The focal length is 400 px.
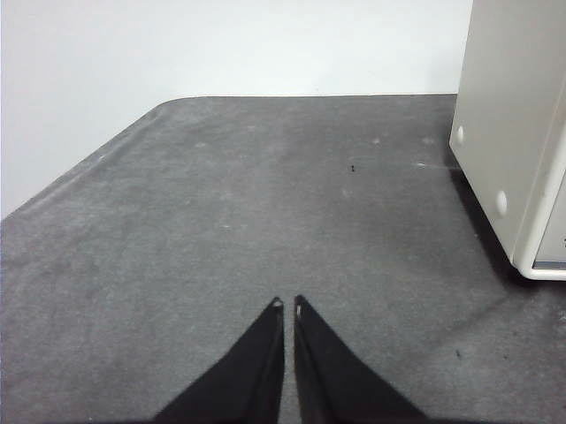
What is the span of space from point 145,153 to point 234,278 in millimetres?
294

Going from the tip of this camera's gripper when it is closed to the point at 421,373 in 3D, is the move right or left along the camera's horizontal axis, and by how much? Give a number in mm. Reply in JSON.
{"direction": "right", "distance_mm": 77}

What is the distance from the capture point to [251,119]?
2.039ft

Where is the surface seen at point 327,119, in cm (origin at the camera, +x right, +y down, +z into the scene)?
(5.7, -14.0, 60.3)

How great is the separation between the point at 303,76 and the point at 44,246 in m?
0.48

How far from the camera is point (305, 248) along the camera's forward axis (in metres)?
0.34

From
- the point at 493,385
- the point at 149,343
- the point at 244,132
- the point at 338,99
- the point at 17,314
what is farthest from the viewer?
the point at 338,99

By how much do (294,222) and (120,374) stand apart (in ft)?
0.63

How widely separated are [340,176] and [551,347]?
0.850 ft

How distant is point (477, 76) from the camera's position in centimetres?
34.6

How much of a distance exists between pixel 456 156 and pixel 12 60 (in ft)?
2.48

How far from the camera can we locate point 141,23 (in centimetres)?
66.0

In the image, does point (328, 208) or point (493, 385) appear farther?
point (328, 208)

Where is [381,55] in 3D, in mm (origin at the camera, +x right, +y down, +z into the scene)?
(148, -254, 648)

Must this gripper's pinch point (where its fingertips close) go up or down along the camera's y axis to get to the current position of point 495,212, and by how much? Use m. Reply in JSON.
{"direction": "up", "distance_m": 0.027}

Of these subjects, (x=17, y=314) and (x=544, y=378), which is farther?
(x=17, y=314)

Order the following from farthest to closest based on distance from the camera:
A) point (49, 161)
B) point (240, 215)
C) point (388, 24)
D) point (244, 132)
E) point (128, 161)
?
point (49, 161) > point (388, 24) > point (244, 132) > point (128, 161) > point (240, 215)

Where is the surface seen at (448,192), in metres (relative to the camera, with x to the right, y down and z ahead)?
(0.160, -0.021, 0.406)

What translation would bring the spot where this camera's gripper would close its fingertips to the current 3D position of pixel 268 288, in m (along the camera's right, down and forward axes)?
(-0.016, 0.030, 0.168)

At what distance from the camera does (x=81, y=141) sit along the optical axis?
78.6 cm

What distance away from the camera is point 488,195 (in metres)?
0.31

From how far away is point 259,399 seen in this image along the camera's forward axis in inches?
2.87

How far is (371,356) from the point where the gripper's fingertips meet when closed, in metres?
0.14

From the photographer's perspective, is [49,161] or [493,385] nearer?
[493,385]

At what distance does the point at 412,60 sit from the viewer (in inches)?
25.49

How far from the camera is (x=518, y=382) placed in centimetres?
22.6

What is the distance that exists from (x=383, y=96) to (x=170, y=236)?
1.523 ft
